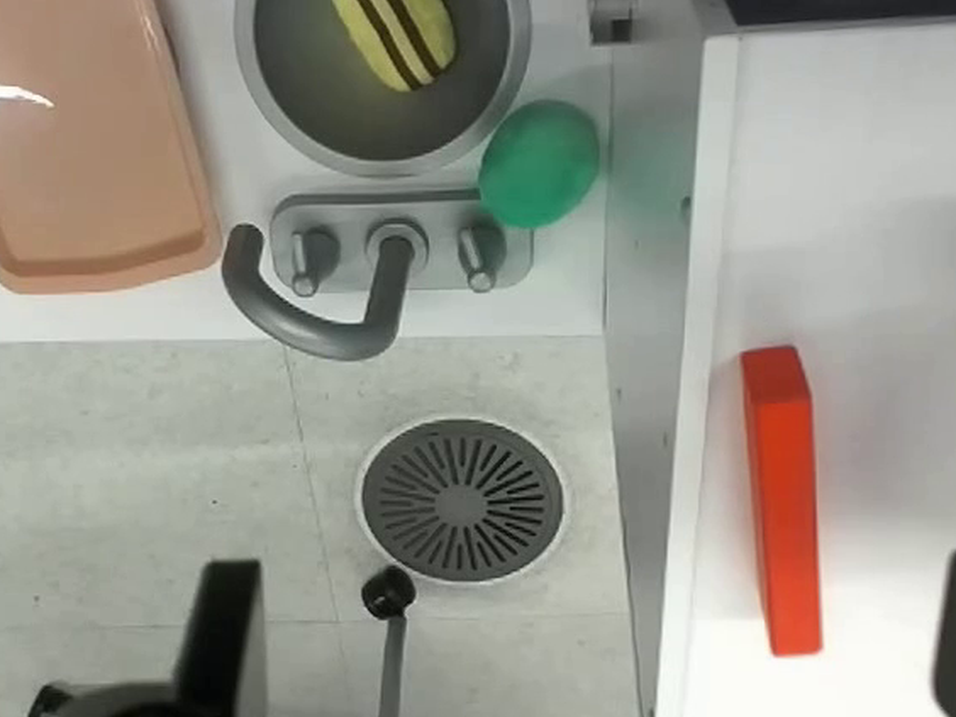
<question>Would denying that the green ball is to the right of the faucet be a mistake?
A: no
B: yes</question>
<answer>B</answer>
<question>In this photo, which edge of the faucet faces toward the green ball: left or right?
A: left
B: right</question>
<answer>B</answer>
<question>If this scene were split into depth-ordered layers for compositing, would the layer for the faucet sit below the layer for the red block @ (x=783, y=504)?
A: no
B: yes</question>
<answer>B</answer>
<question>To crop the faucet out of the photo while keeping the red block @ (x=783, y=504), which edge should you trim from: top or bottom?
A: top
B: bottom</question>
<answer>A</answer>
<question>A helper must lay a rope straight from the camera to one object. Which requires the shortest rope, the red block @ (x=783, y=504) or the faucet?
A: the faucet
B: the red block</question>
<answer>B</answer>
